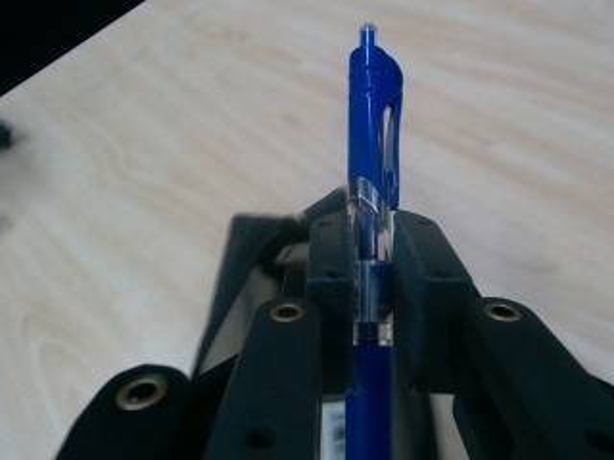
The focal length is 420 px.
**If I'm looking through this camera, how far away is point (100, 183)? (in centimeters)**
32.8 cm

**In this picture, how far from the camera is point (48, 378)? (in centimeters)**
24.9 cm

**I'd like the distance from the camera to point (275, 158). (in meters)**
0.303 m

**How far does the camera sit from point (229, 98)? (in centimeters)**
34.9 cm

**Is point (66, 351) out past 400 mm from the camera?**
no

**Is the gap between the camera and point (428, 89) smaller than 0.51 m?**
yes

